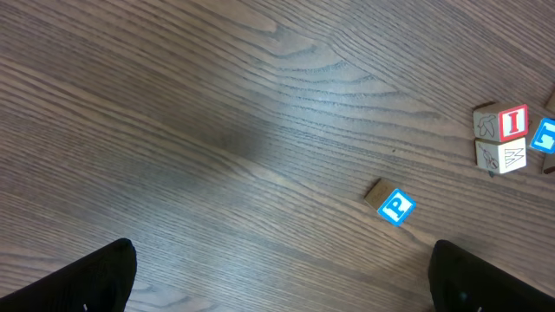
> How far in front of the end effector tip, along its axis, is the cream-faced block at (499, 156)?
17.6cm.
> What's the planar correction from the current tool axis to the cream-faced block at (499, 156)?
21.7cm right, 4.8cm down.
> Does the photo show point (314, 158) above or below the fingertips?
Above.
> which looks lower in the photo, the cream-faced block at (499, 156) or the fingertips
The fingertips.
